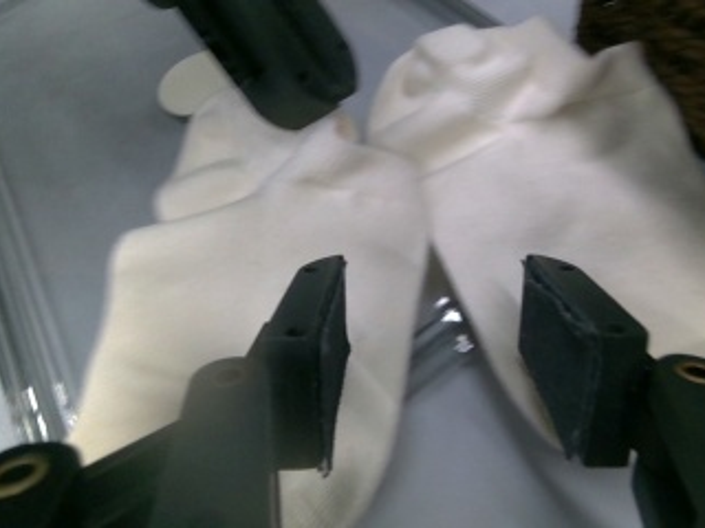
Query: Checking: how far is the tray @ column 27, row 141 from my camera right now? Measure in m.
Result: 0.212 metres
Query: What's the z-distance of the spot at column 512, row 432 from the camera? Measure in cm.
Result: 11.5 centimetres
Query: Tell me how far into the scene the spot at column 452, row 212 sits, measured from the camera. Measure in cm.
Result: 11.8 centimetres
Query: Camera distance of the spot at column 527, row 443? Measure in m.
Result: 0.113 metres
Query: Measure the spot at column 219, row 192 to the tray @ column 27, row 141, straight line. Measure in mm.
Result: 131 millimetres
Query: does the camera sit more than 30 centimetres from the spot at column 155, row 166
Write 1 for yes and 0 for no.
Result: 0
